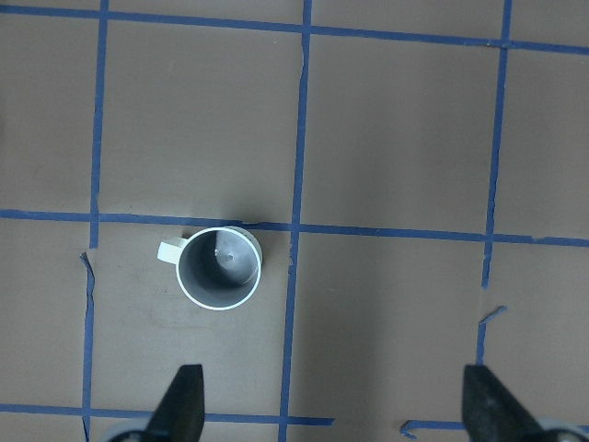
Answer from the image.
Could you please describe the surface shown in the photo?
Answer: It is a plain greyish-brown surface marked into a grid with blue lines that look like tape.
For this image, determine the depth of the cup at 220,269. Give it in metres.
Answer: approximately 0.519 metres
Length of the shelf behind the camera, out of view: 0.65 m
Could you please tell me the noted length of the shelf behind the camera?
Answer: The shelf behind the camera is noted as 0.65 m long.
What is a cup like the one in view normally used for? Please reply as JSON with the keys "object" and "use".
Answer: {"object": "cup", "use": "holding drinks"}
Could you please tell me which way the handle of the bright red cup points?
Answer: The cup is white; its handle points left.
